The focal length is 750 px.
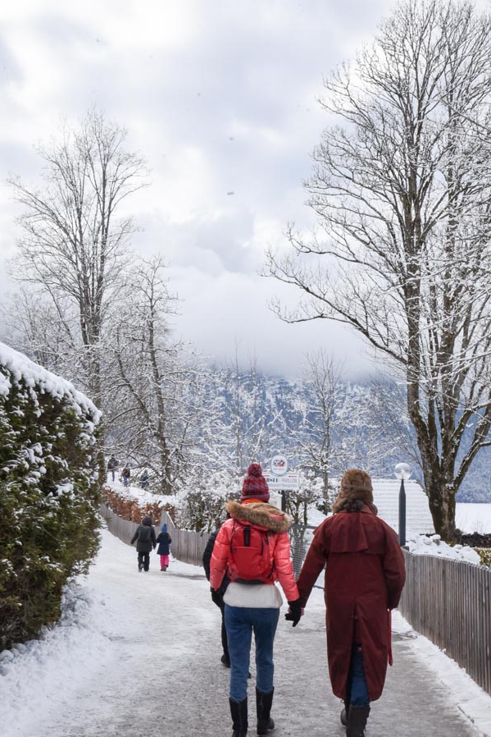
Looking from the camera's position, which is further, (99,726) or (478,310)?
(478,310)

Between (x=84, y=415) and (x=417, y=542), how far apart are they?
25.5ft

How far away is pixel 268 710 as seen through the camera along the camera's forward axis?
5.41 metres

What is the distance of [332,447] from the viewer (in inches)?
2139

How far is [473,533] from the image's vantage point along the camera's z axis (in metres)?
27.0

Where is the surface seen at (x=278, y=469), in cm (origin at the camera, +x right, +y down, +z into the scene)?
(89, 275, 2033)

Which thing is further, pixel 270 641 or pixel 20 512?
pixel 20 512

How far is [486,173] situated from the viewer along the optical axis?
10.8 meters

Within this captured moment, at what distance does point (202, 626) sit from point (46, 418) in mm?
4277

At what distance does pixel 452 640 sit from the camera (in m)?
8.06

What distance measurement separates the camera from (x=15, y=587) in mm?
7014

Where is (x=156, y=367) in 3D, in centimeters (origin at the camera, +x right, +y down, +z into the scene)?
(-397, -5, 3317)

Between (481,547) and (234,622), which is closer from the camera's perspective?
(234,622)

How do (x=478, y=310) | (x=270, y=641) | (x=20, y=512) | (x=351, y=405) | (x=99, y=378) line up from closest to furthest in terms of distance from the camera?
(x=270, y=641) → (x=20, y=512) → (x=478, y=310) → (x=99, y=378) → (x=351, y=405)

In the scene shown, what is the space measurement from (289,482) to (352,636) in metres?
15.0

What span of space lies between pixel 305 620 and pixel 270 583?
663 cm

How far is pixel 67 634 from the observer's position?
8351 mm

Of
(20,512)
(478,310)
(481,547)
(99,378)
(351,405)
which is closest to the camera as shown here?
(20,512)

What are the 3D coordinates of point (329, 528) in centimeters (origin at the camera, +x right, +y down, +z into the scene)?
(59, 113, 531)

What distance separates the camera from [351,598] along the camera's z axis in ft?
16.9

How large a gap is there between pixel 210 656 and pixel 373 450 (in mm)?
51776

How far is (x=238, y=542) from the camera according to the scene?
5.44 meters

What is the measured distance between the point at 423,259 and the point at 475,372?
2.70 meters
